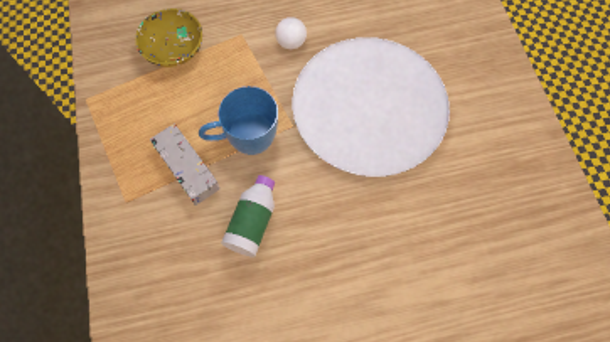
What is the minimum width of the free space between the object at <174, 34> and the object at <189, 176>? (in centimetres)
10.9 centimetres
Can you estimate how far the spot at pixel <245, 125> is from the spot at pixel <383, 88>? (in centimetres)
25.3 centimetres
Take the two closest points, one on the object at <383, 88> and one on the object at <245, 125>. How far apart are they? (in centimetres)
3.3 centimetres
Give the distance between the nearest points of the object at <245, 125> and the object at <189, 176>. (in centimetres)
2.0 centimetres
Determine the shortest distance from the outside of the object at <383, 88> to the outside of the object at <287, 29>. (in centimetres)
3.2 centimetres
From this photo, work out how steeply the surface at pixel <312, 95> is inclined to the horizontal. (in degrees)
9 deg
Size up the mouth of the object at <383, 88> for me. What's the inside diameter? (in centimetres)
26.6 centimetres
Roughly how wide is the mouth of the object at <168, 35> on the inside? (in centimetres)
11.2 centimetres
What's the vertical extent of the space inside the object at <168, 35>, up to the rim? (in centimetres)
3.7 centimetres
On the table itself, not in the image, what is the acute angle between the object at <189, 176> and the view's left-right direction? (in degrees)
53 deg
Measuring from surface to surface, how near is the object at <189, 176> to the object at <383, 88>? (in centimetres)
15.9 centimetres
